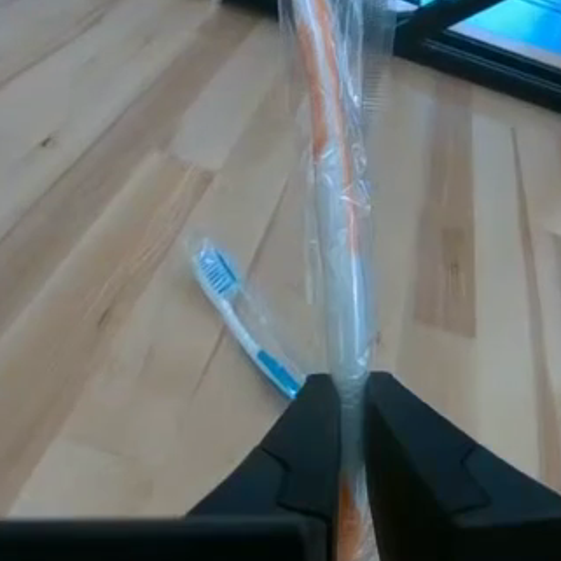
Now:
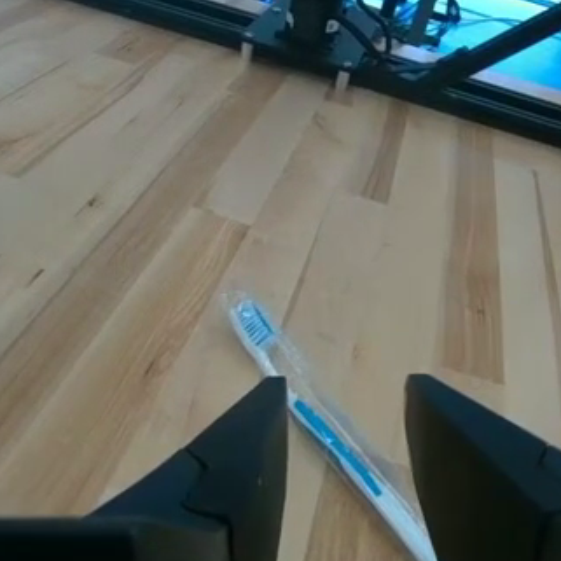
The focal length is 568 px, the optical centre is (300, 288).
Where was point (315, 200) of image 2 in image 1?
[286, 148]
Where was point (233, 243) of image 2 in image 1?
[197, 189]
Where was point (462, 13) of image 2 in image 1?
out of view
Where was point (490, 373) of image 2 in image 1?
[462, 327]
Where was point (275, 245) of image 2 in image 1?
[242, 193]
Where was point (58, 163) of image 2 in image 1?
[9, 100]
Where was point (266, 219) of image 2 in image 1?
[233, 165]
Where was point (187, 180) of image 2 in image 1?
[150, 123]
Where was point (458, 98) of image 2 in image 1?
[437, 50]
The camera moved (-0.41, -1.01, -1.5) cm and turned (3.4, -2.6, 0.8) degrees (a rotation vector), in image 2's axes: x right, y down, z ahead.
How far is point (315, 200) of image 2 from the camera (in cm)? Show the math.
Match in image 1: (286, 148)
Lens distortion: small
Corrected for the turn = (286, 148) rotated by (-3.4, 2.6, -0.8) degrees = (310, 183)
Shift in y = 183 - 200 = -17 px
Pixels from centre = 183 - 288 = -105 px
Depth = (focal length * move down - pixels from centre * move ahead) / shift = (568 * (-1.01) - (-105) * (-1.5)) / (-17) = (-573.68 - 157.5) / (-17) = -731.18 / (-17) = 43.0 cm
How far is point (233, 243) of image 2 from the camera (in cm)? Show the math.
Match in image 1: (197, 189)
Lens distortion: small
Corrected for the turn = (197, 189) rotated by (-3.4, 2.6, -0.8) degrees = (223, 225)
Shift in y = 225 - 243 = -18 px
Pixels from centre = 225 - 288 = -63 px
Depth = (focal length * move down - pixels from centre * move ahead) / shift = (568 * (-1.01) - (-63) * (-1.5)) / (-18) = (-573.68 - 94.5) / (-18) = -668.18 / (-18) = 37.1 cm
